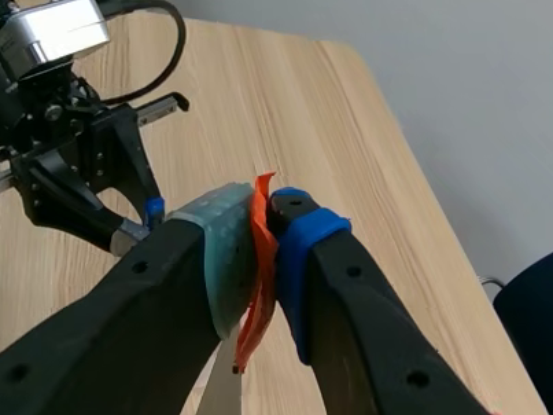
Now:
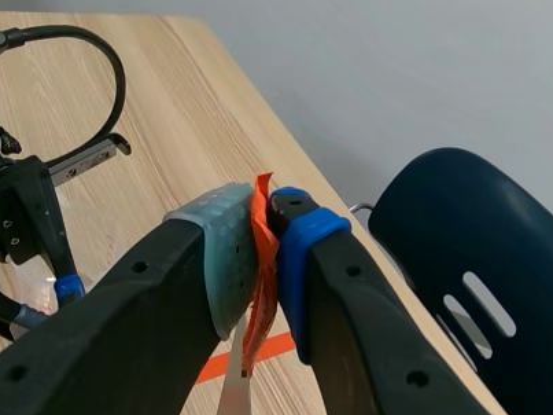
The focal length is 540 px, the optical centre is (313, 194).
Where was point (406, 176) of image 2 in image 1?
[550, 263]
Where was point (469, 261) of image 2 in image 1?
out of view
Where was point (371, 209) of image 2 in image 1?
[501, 286]
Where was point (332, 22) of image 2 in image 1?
[488, 70]
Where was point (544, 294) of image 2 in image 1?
out of view
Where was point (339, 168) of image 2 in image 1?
[460, 218]
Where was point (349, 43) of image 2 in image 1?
[501, 94]
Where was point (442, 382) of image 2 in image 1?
on the gripper
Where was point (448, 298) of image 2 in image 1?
out of view
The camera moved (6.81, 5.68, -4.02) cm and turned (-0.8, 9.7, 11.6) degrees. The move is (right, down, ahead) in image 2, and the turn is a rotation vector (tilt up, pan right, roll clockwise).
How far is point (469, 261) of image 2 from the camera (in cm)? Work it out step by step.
Match in image 1: out of view, so can't triangulate
Depth by eye ~ 78.7 cm
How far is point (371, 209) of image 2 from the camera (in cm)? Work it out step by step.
Match in image 1: (501, 286)
Lens distortion: small
Corrected for the turn = (501, 286) rotated by (0.8, -9.7, -11.6) degrees = (417, 246)
Disparity in x = 417 - 371 = 46 px
Pixels from centre = 417 - 313 = 104 px
Depth = (focal length * move right - pixels from centre * move ahead) / disparity = (540 * 6.81 - 104 * (-4.02)) / 46 = (3677.4 - (-418.08)) / 46 = 4095.48 / 46 = 89.0 cm
